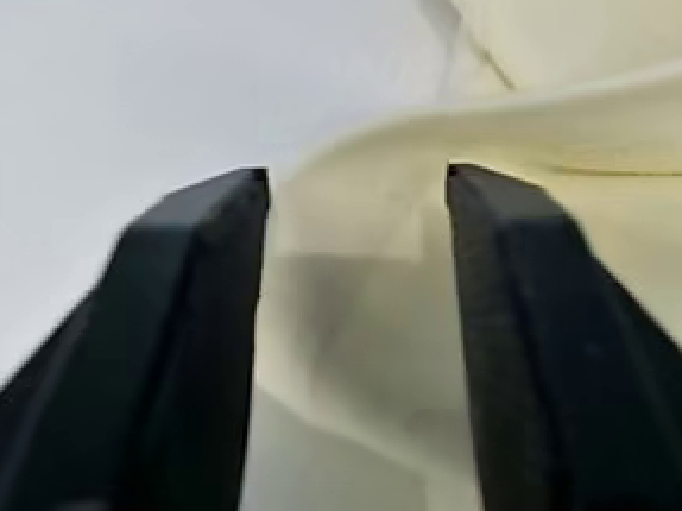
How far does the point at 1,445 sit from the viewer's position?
0.066 metres

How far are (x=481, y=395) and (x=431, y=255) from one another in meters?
0.041

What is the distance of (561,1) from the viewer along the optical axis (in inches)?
5.95

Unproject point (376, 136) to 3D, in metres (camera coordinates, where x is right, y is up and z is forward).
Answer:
(0.006, 0.021, 0.123)

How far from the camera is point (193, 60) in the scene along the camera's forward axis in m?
0.149

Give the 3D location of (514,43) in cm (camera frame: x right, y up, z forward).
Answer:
(3.7, 4.5, 14.7)

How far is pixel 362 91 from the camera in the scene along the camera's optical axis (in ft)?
0.499

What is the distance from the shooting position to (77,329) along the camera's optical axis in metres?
0.068

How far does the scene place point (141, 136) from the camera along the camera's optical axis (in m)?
0.138

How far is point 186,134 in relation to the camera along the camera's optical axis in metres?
0.139

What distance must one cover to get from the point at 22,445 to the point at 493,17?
0.126 m

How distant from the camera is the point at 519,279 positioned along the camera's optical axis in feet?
0.223

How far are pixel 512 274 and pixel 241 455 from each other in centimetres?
3.7

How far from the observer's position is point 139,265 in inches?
2.82

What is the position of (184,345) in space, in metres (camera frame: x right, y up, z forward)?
(-0.014, -0.008, 0.067)
